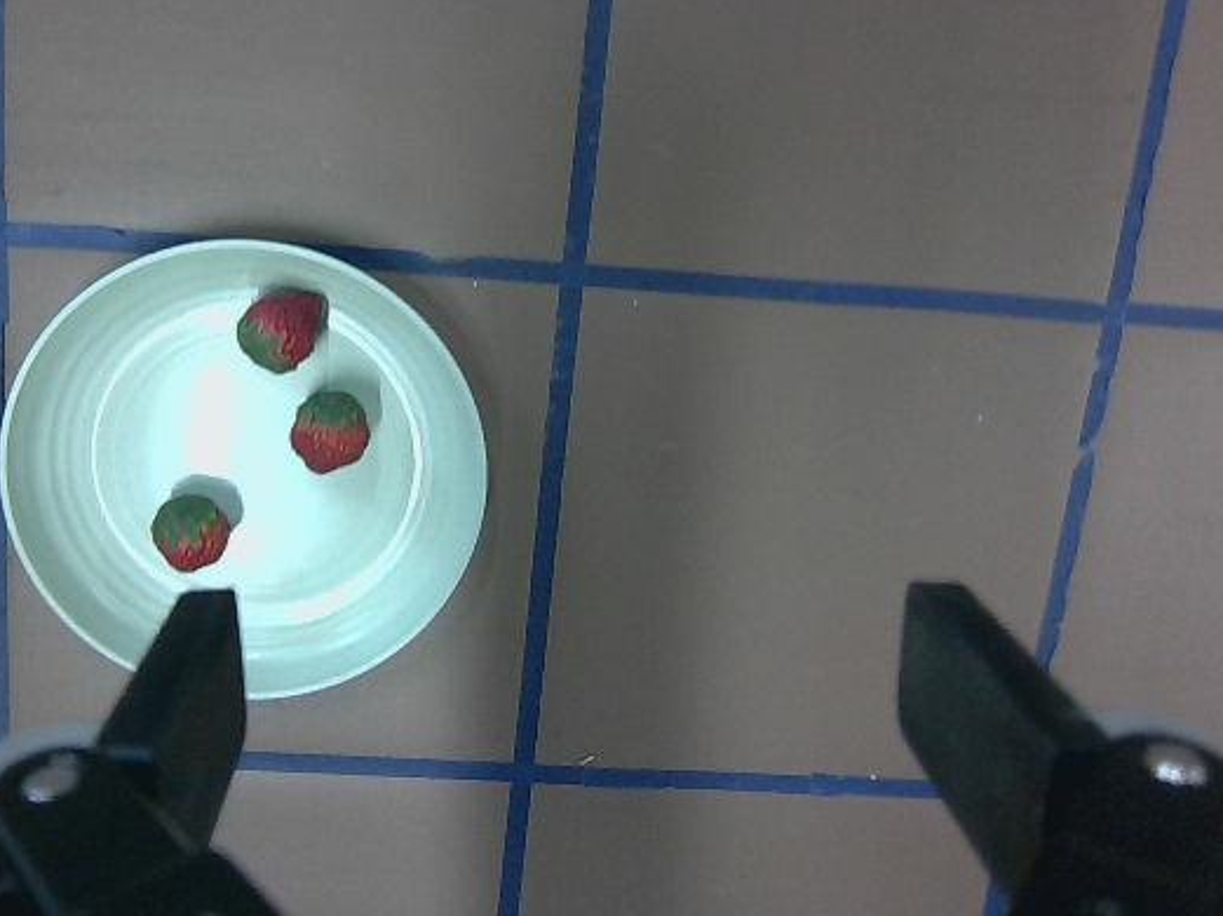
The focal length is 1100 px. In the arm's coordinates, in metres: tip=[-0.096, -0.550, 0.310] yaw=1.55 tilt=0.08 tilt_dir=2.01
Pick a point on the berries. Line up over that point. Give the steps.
Berries: at (329, 428)
Spot straight below the gripper: (482, 315)
Offset right in the picture ≈ -0.063 m
Offset up in the picture ≈ -0.039 m
Picture right, in the arm's axes = (cos(yaw), sin(yaw)) = (cos(1.55), sin(1.55)) = (0.021, 1.000)
Picture up, in the arm's axes = (-sin(yaw), cos(yaw)) = (-1.000, 0.021)
Move = offset right × picture right + offset up × picture up = -0.063 × (0.021, 1.000) + (-0.039) × (-1.000, 0.021) = (0.038, -0.064) m
Target = tip + move = (-0.096, -0.550) + (0.038, -0.064) = (-0.058, -0.614) m
Length of the move = √(0.038² + (-0.064)²) = 0.074 m
Lined up to begin with (within 0.02 m)? 0.074 ≥ 0.02, so no
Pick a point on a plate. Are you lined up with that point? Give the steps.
Plate: at (97, 447)
Spot straight below the gripper: (482, 315)
Offset right in the picture ≈ -0.163 m
Offset up in the picture ≈ -0.050 m
Picture right, in the arm's axes = (cos(yaw), sin(yaw)) = (cos(1.55), sin(1.55)) = (0.021, 1.000)
Picture up, in the arm's axes = (-sin(yaw), cos(yaw)) = (-1.000, 0.021)
Move = offset right × picture right + offset up × picture up = -0.163 × (0.021, 1.000) + (-0.050) × (-1.000, 0.021) = (0.047, -0.164) m
Target = tip + move = (-0.096, -0.550) + (0.047, -0.164) = (-0.049, -0.714) m
Length of the move = √(0.047² + (-0.164)²) = 0.171 m
Lined up (within 0.02 m)? 0.171 ≥ 0.02, so no
